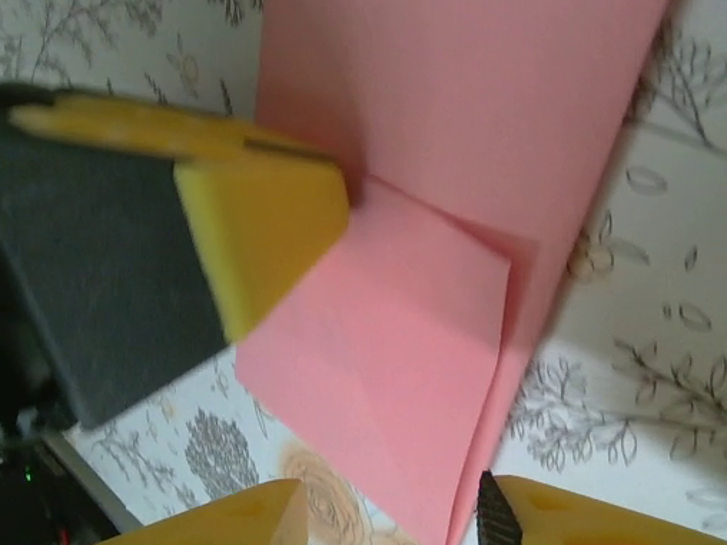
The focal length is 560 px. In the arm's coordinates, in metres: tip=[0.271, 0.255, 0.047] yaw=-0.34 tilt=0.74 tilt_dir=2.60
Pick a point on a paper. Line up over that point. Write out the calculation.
Paper: pixel (465, 77)
Going straight down, the gripper lands at: (512, 412)
Gap right in the image ≈ -0.012 m
Gap up in the image ≈ 0.068 m
Image right, in the arm's axes = (cos(yaw), sin(yaw)) = (cos(-0.34), sin(-0.34)) = (0.943, -0.333)
Image up, in the arm's axes = (-sin(yaw), cos(yaw)) = (0.333, 0.943)
Move = gap right * image right + gap up * image up = -0.012 * (0.943, -0.333) + 0.068 * (0.333, 0.943) = (0.011, 0.068) m
Target = tip + move = (0.271, 0.255) + (0.011, 0.068) = (0.282, 0.323) m
Distance to move = sqrt(0.011^2 + 0.068^2) = 0.069 m
Lined up to begin with (within 0.02 m)? 0.069 >= 0.02, so no
